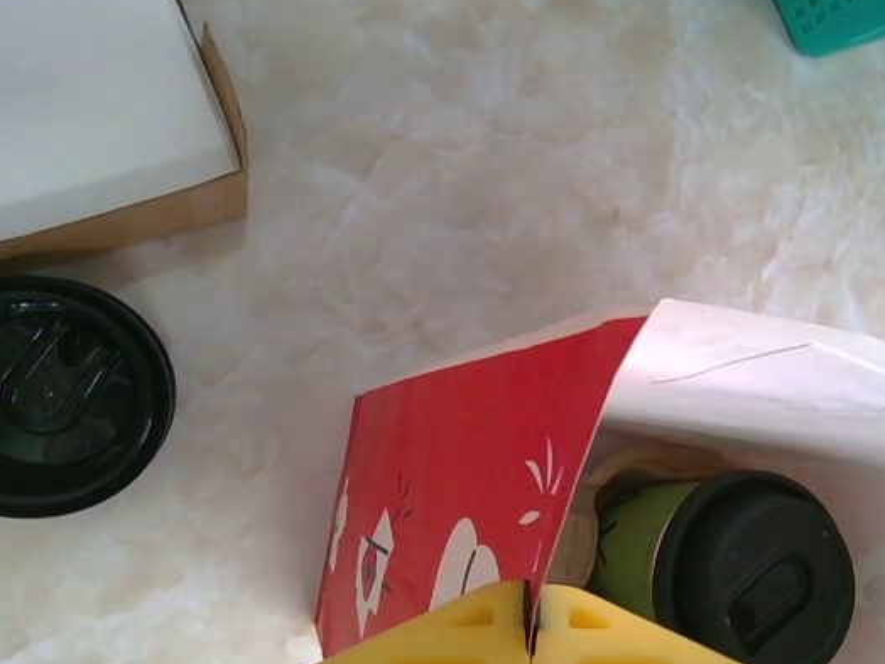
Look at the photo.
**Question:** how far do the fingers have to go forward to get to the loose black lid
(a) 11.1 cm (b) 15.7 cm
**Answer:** b

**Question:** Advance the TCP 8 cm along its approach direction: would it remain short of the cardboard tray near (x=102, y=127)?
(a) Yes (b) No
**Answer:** a

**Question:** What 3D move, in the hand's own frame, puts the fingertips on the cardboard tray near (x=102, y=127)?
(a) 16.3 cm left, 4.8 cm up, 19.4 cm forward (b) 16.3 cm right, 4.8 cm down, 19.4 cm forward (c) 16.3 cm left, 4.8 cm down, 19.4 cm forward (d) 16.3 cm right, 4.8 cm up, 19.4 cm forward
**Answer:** a

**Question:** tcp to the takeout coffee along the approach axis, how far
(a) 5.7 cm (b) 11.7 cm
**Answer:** b

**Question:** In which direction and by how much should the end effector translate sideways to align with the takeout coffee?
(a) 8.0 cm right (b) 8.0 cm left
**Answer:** a

